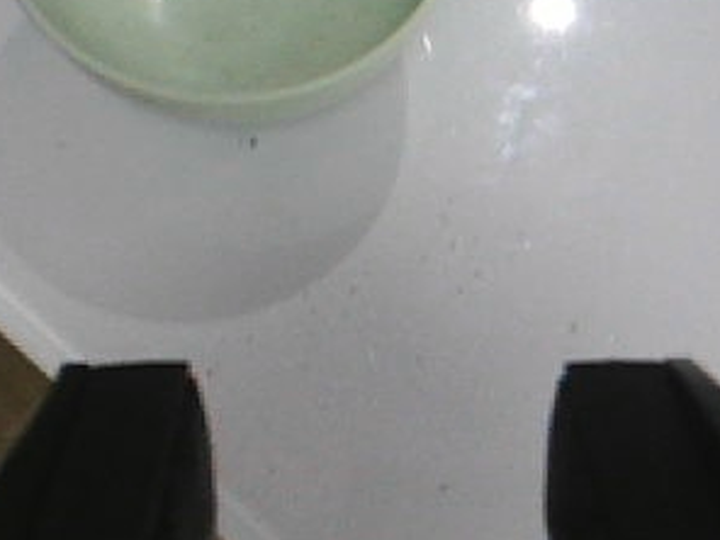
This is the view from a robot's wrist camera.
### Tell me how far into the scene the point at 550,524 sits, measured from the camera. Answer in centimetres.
Approximately 11.5 centimetres

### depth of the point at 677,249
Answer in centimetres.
Approximately 36.4 centimetres

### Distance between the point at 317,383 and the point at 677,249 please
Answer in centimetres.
Approximately 11.5 centimetres

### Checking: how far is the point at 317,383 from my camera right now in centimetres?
Approximately 34.9 centimetres

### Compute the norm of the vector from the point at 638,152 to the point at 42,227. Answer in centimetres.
Approximately 18.5 centimetres

